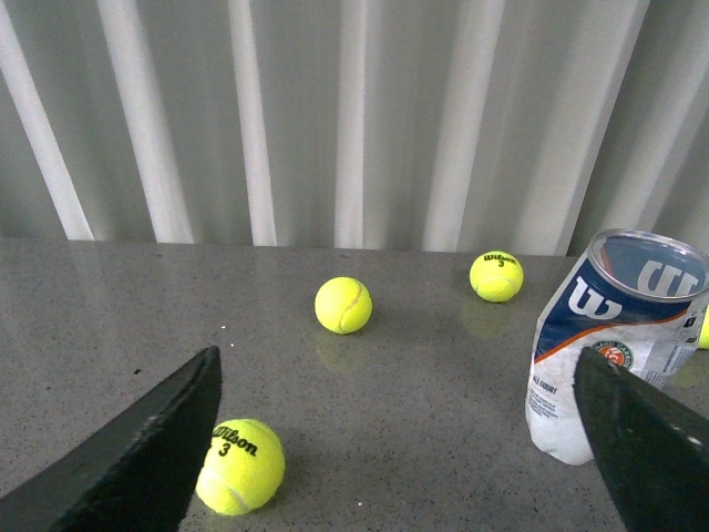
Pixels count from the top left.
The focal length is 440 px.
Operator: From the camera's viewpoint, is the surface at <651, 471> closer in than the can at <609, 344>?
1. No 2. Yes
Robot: 2. Yes
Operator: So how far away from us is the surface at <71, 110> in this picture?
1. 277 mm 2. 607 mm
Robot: 2. 607 mm
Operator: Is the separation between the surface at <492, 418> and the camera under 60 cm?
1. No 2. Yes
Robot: 2. Yes
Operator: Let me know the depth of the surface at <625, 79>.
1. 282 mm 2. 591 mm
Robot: 2. 591 mm
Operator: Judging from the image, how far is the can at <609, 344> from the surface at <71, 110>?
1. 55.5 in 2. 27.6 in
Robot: 2. 27.6 in
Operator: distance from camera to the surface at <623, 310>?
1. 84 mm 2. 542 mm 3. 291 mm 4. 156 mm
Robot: 3. 291 mm
